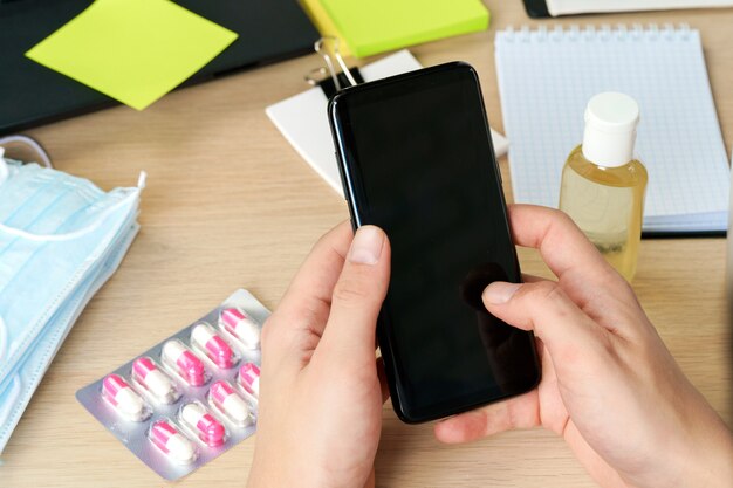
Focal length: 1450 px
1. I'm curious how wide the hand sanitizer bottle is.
3.9 centimeters
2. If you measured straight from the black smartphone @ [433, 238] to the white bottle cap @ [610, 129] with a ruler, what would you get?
9.2 centimeters
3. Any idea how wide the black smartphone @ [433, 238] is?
6.7 centimeters
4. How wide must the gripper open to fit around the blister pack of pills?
5.8 centimeters
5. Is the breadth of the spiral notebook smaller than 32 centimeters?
yes
